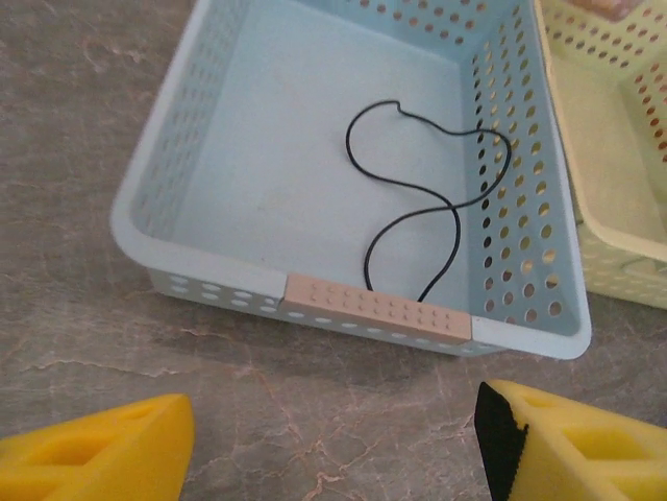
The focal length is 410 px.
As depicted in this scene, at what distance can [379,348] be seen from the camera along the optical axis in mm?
243

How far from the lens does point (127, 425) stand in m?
0.07

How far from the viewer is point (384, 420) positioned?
22.7 centimetres

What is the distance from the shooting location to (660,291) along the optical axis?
0.29 meters

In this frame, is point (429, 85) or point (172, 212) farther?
point (429, 85)

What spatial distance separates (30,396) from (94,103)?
0.17m

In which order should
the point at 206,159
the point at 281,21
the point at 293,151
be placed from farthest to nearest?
1. the point at 281,21
2. the point at 293,151
3. the point at 206,159

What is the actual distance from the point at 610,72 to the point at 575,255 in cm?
34.9

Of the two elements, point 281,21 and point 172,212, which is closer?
point 172,212

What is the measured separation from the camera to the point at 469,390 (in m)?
0.25

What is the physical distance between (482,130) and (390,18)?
128 millimetres

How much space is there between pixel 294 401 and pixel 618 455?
172 mm

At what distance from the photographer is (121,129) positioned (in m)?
0.25

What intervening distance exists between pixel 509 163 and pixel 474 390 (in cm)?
14.8

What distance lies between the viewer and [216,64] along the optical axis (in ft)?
0.80

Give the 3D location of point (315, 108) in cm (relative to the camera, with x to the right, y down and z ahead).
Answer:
(-1.0, -10.4, 29.7)

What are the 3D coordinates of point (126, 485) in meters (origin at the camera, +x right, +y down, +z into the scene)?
(-0.033, 0.038, 0.066)

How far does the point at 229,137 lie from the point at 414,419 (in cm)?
20.6

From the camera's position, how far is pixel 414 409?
235 millimetres

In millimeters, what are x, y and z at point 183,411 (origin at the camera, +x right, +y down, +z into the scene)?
(-31, 34, 88)

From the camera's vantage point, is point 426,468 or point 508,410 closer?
point 508,410

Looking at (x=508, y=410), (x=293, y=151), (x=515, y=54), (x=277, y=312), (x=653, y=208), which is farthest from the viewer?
(x=653, y=208)

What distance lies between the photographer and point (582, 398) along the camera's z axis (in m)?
0.27
